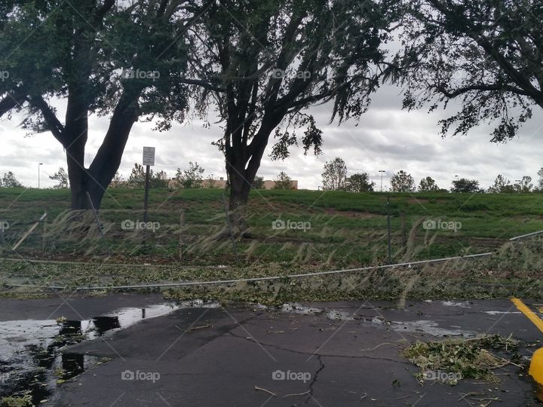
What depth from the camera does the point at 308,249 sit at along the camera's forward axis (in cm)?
1698

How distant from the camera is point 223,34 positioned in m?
20.3

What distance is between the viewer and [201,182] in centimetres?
3760

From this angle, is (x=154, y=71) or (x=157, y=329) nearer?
(x=157, y=329)

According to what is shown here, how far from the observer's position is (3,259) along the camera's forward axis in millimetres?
16130

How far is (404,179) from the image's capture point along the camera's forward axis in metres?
34.1

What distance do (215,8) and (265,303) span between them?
42.9ft

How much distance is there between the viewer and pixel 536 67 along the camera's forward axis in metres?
17.7

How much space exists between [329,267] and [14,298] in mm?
7168

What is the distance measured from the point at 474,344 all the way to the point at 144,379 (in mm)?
4124

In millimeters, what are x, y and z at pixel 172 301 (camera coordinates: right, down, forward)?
(-1800, 1774, 10696)

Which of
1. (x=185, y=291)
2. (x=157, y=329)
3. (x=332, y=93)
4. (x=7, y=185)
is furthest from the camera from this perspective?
(x=7, y=185)

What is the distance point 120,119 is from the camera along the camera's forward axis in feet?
70.6

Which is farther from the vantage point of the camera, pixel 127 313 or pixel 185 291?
pixel 185 291

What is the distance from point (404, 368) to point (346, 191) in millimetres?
26955

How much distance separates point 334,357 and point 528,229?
60.3 ft

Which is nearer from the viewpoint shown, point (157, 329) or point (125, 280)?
point (157, 329)

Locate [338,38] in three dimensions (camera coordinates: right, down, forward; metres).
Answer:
(2.07, -5.08, 18.03)

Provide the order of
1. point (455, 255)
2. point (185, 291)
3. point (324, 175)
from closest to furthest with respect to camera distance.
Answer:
point (185, 291) → point (455, 255) → point (324, 175)

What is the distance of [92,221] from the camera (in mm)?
19038

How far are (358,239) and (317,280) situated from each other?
5722mm

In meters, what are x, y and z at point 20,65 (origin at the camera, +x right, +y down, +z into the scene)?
(-7.15, -3.95, 16.85)

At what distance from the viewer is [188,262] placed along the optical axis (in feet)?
54.5
